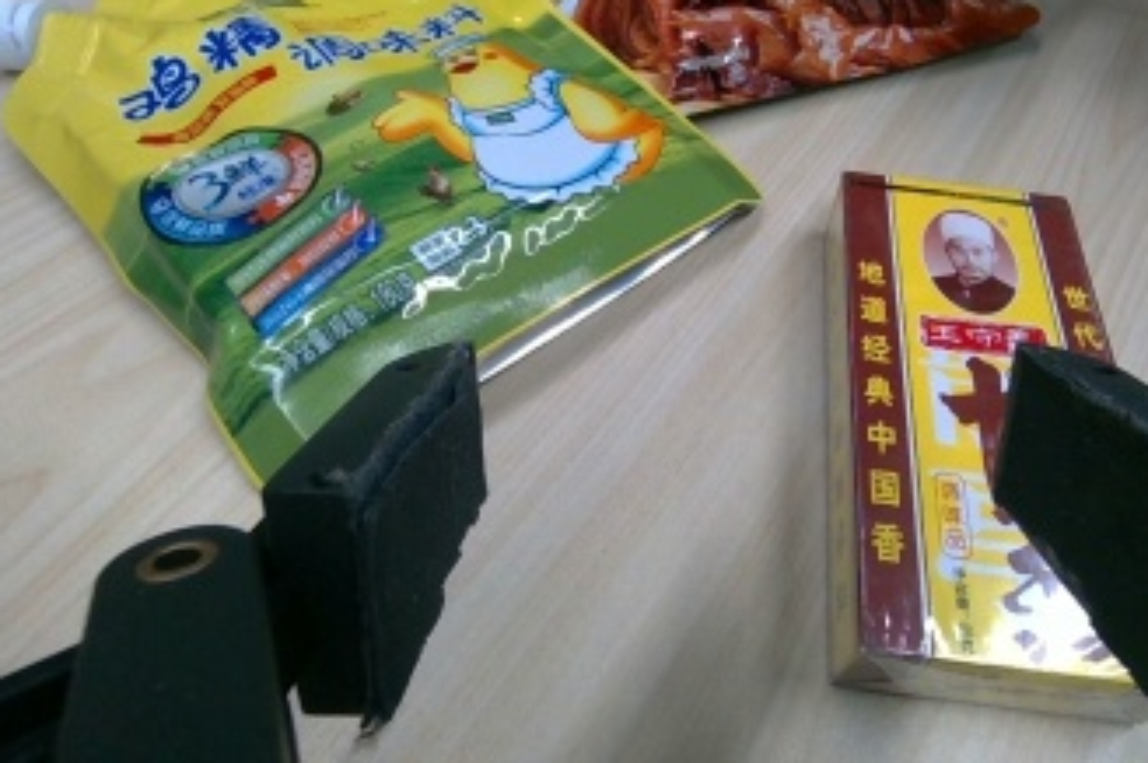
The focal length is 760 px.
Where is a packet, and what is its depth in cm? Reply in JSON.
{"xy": [372, 176], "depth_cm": 18.3}
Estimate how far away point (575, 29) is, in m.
0.24
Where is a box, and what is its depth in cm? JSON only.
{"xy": [957, 278], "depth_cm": 17.4}
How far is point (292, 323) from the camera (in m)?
0.16
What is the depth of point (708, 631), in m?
0.15
